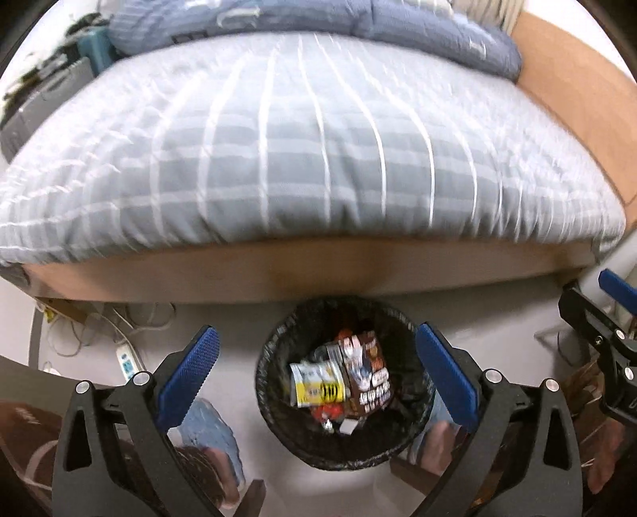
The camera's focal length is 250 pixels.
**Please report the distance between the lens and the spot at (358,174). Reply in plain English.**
The depth of the spot at (358,174) is 7.2 inches.

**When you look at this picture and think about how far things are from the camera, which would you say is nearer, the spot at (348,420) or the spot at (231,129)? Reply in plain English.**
The spot at (348,420) and the spot at (231,129) differ in depth, and the closer of them is the spot at (231,129).

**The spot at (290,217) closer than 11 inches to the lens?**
yes

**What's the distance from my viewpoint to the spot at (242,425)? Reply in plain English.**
The spot at (242,425) lies at roughly 19.0 inches from the camera.

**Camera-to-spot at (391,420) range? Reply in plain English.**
Looking through the camera, the spot at (391,420) is about 13.7 inches away.

